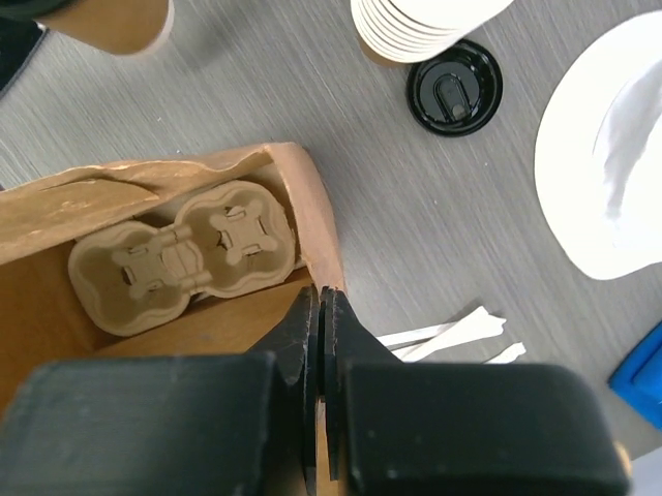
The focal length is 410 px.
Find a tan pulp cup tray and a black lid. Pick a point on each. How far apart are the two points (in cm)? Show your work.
Tan pulp cup tray: pixel (137, 273), depth ≈ 39.0 cm
Black lid: pixel (456, 87), depth ≈ 39.2 cm
Gap across the image ≈ 35.9 cm
Depth gap = 39.2 - 39.0 = 0.2 cm
Distance = sqrt(gap across the image^2 + depth gap^2) = sqrt(35.9^2 + 0.2^2) = 35.9 cm
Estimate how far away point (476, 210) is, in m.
0.426
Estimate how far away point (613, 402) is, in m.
0.482
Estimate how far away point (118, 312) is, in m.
0.398
